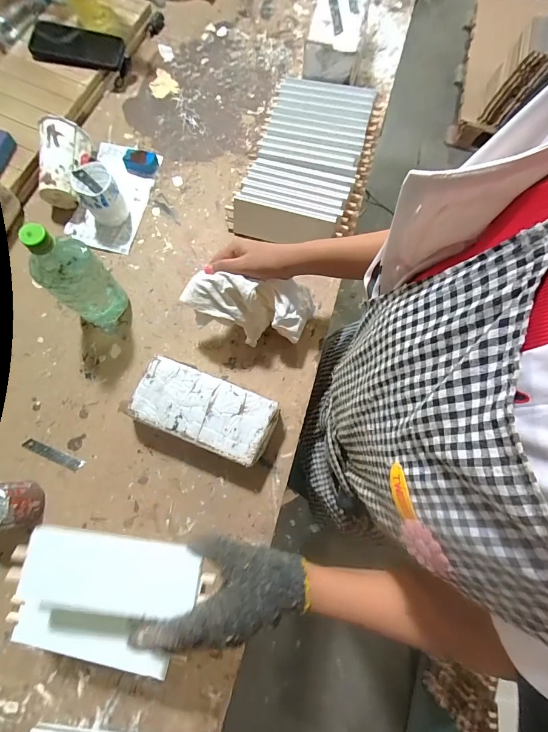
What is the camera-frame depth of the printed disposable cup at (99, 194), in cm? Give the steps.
Edge pixels: (82, 165), (118, 226)
Actual size parallel to the image plane ≈ 12.7 cm
Size in pixels = √((118 − 82)² + (226 − 165)²) = 71 px
Focal length ≈ 340 px
Distance = focal length × actual size / size in pixels = 340 × 12.7 / 71 = 60.8 cm
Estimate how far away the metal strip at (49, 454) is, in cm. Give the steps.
Edge pixels: (23, 442), (82, 467)
Actual size parallel to the image plane ≈ 9.8 cm
Size in pixels = √((82 − 23)² + (467 − 442)²) = 64 px
Distance = focal length × actual size / size in pixels = 340 × 9.8 / 64 = 52.1 cm
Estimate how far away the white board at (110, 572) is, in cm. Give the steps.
Edge pixels: (11, 561), (213, 584)
Actual size parallel to the image plane ≈ 20.9 cm
Size in pixels = √((213 − 11)² + (584 − 561)²) = 203 px
Distance = focal length × actual size / size in pixels = 340 × 20.9 / 203 = 35.0 cm
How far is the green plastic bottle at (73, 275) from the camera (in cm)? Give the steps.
Edge pixels: (19, 230), (124, 313)
Actual size parallel to the image plane ≈ 19.6 cm
Size in pixels = √((124 − 19)² + (313 − 230)²) = 134 px
Distance = focal length × actual size / size in pixels = 340 × 19.6 / 134 = 49.7 cm
